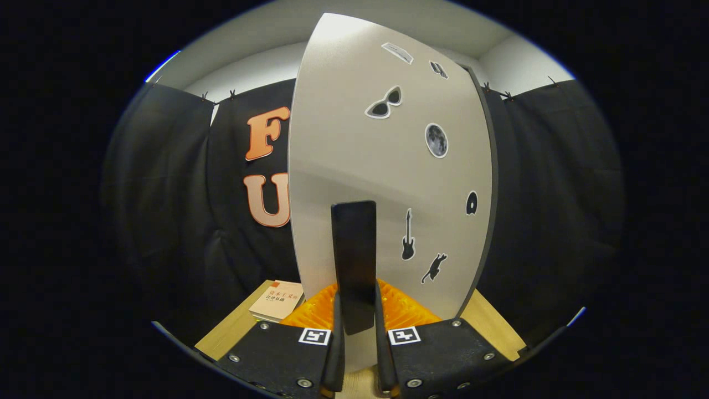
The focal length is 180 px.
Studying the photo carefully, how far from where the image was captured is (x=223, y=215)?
787 millimetres

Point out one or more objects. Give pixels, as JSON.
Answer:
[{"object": "door handle", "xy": [354, 266]}, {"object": "book", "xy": [277, 301]}, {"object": "big door", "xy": [343, 139]}, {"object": "wooden table", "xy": [227, 335]}, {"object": "black cloth wall", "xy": [165, 194]}]

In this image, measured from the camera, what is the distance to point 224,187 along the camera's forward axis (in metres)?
0.776

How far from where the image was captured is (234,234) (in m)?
0.806

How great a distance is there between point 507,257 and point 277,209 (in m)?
1.298

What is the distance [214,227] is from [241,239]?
0.199 m

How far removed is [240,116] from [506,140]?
154.1 cm

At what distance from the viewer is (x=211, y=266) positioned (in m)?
0.711

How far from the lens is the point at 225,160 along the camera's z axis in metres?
0.763

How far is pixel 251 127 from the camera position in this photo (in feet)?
2.460

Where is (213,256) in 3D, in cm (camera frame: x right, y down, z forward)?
(-82.4, 32.3, 73.8)

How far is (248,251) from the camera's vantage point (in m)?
0.825

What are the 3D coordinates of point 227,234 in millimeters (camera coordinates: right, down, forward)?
(-730, 173, 799)

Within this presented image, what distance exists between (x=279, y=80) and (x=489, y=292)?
1.960m

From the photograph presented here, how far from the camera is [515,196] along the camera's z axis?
73.9 cm
